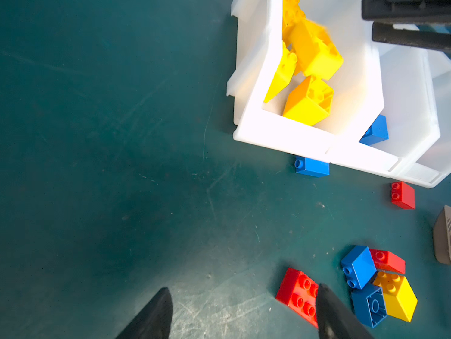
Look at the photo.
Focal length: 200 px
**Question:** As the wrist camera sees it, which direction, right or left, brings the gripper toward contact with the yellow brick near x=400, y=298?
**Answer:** right

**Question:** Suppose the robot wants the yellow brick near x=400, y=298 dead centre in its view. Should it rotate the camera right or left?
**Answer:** right

